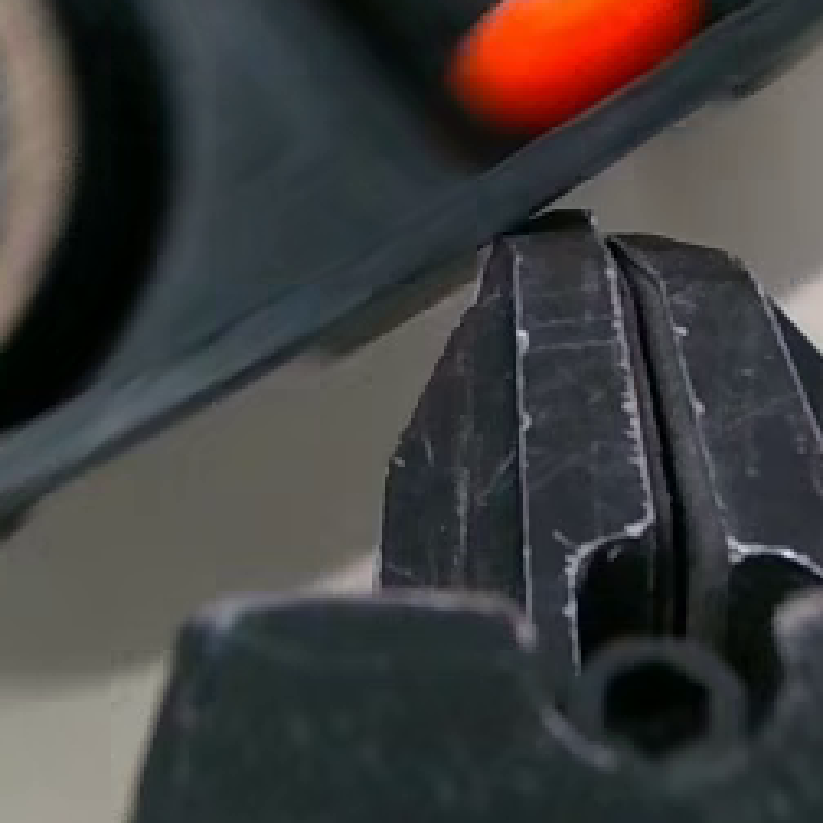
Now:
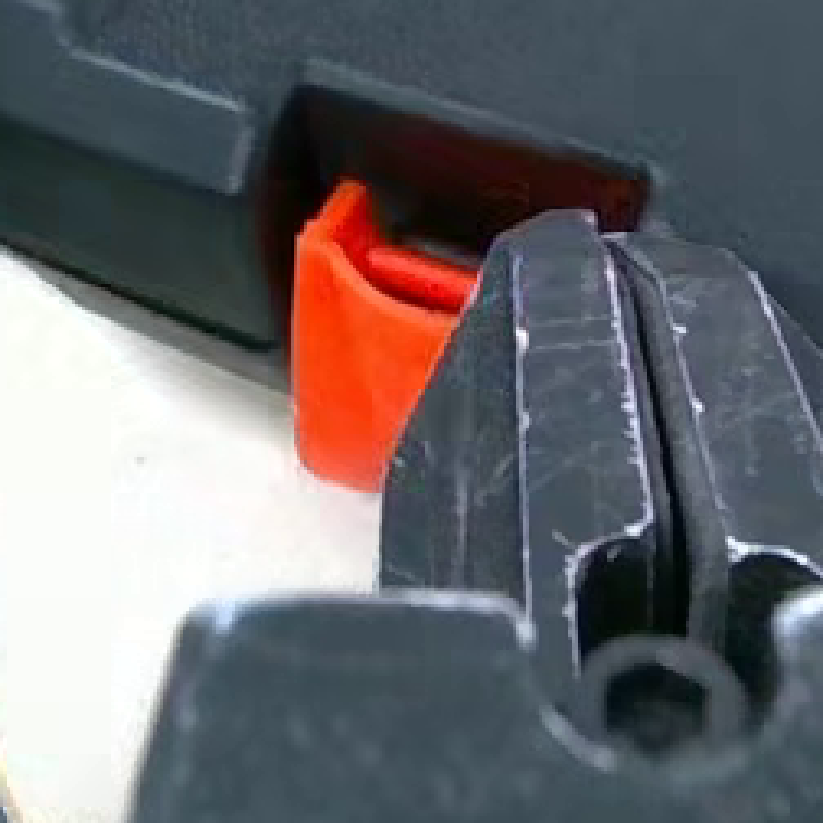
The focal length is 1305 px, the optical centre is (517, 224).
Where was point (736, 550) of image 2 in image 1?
on the gripper
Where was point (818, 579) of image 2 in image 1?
on the gripper
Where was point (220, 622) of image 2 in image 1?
on the gripper
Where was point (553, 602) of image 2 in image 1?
on the gripper
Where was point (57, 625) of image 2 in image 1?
out of view
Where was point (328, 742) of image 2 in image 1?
on the gripper
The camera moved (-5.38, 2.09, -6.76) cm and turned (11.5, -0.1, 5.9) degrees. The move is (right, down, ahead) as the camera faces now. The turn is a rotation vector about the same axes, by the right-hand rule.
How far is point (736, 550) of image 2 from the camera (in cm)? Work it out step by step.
Same point in image 1: it moves with the camera, so can't triangulate
Depth by eye: about 6.1 cm
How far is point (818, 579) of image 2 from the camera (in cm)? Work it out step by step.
Same point in image 1: it moves with the camera, so can't triangulate
Depth by eye: about 6.0 cm
